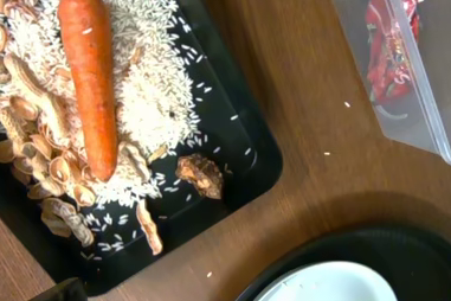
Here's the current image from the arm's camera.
Input: Cropping steadily from the left border, which object starts losing pixels first: the brown chunk @ (199, 172) or the carrot @ (83, 12)?
A) the brown chunk B) the carrot
Output: B) the carrot
Input: To move the red snack wrapper @ (388, 76) off the picture by the shortest route, should it be slid left or right?
A) right B) left
Output: A) right
Input: Suppose this photo were printed on window glass so it reads correctly from indoors. Seen from indoors, is the carrot @ (83, 12) to the right or left of the red snack wrapper @ (388, 76)?
A) right B) left
Output: B) left
